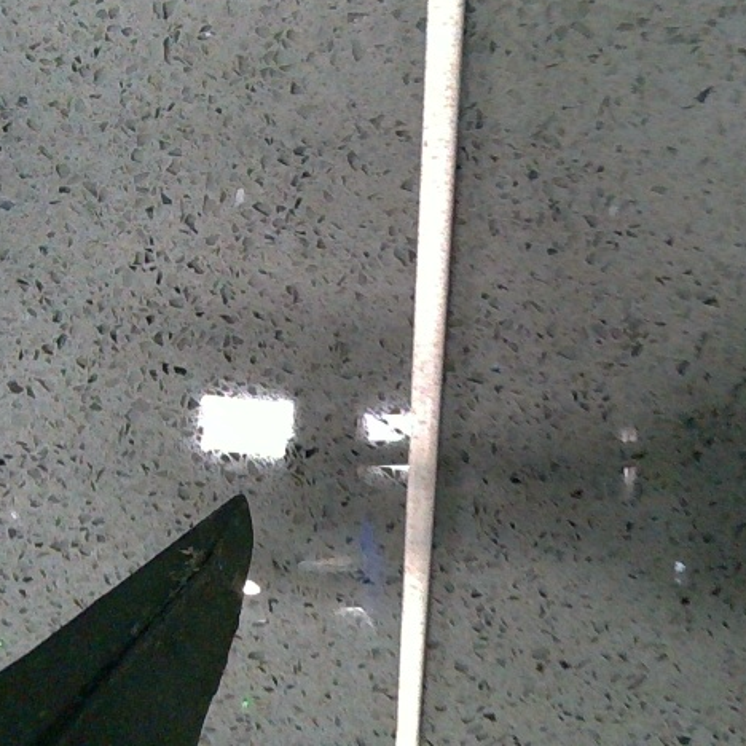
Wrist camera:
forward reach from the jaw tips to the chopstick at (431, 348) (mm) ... 40
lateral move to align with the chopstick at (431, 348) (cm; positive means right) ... -1.2
